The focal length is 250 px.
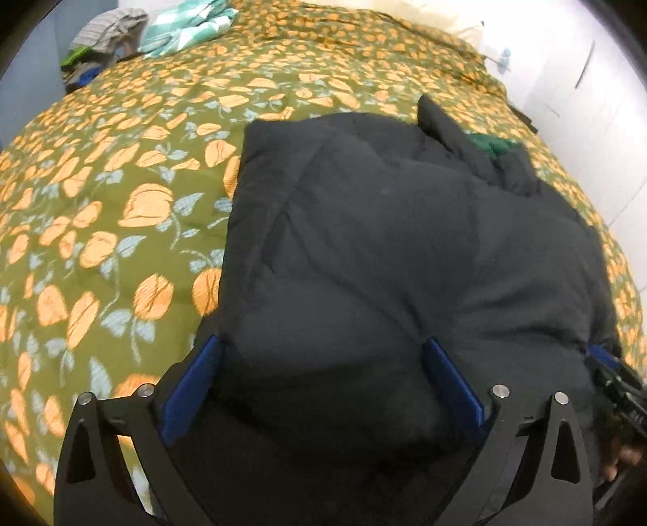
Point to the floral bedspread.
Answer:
[101, 227]

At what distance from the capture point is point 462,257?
12.0 centimetres

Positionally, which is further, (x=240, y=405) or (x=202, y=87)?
(x=202, y=87)

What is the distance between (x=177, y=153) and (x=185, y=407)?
212mm

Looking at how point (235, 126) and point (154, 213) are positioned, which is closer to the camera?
point (154, 213)

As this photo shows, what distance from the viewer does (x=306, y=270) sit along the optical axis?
117 millimetres

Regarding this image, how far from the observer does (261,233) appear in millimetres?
120

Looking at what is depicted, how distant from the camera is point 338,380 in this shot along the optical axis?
0.101 metres

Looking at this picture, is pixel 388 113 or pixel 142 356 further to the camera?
pixel 388 113

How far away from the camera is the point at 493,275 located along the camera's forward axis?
11.8 cm

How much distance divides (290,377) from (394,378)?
0.152 feet

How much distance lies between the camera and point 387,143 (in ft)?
0.629

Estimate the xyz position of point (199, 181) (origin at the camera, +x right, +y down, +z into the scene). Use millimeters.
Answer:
(-93, -69, 168)

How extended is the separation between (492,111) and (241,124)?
780mm

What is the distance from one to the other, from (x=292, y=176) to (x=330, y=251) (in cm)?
5.0

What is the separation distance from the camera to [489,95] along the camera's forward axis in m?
0.658

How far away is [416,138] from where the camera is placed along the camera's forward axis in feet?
0.672

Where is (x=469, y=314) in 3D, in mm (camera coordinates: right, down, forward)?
(82, 24, 118)
